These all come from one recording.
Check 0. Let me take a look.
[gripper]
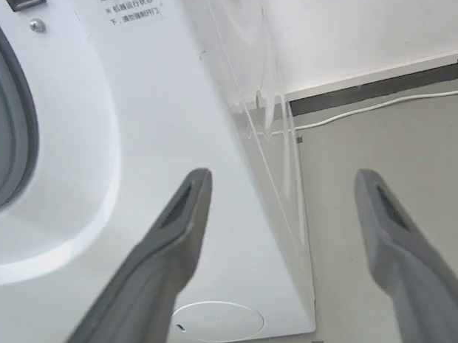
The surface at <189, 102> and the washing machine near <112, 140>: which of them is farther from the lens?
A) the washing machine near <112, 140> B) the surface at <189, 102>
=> A
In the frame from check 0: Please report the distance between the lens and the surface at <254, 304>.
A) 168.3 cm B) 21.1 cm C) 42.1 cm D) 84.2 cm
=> C
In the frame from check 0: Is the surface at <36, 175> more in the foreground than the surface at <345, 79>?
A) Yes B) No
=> A
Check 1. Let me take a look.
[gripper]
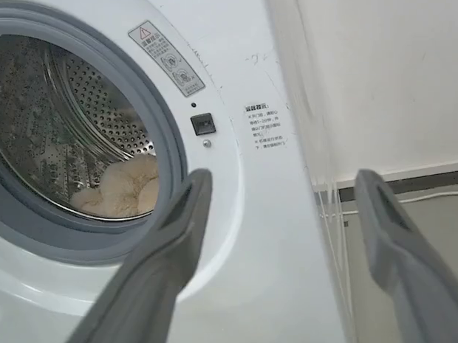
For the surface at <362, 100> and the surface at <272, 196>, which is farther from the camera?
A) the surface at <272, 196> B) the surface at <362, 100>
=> B
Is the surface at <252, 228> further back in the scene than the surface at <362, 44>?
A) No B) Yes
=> A
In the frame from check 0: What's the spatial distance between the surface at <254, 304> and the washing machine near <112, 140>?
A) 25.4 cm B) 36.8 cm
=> A
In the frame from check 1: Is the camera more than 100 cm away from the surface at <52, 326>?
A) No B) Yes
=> A
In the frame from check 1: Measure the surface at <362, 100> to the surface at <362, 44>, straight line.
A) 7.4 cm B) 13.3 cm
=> B
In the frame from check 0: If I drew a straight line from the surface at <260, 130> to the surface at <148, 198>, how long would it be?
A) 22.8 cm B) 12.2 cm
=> B
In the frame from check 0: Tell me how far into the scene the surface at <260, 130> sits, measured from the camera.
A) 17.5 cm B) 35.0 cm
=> B
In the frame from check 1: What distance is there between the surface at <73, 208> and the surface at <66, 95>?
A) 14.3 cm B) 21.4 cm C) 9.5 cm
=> B
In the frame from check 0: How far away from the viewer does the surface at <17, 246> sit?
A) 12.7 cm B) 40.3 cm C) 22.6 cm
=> B
